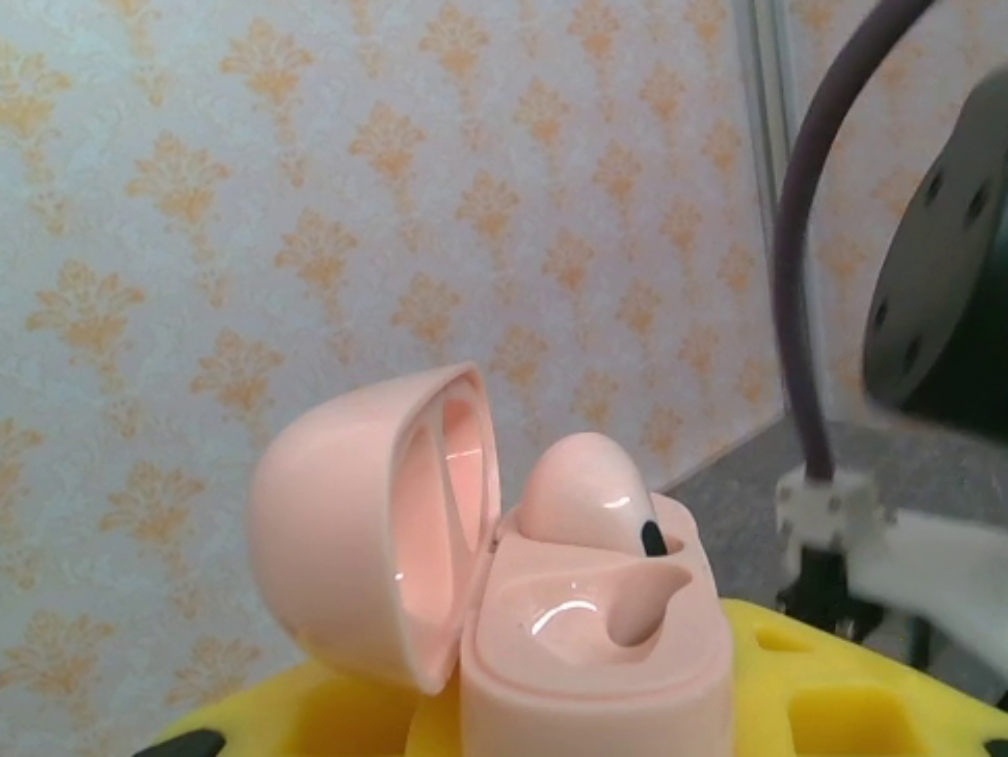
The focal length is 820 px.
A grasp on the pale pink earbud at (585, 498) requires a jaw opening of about 12 millimeters.
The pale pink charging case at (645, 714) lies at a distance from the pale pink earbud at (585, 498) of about 28 millimeters.
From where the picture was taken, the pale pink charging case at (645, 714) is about 51 millimeters away.
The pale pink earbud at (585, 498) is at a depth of 77 millimeters.
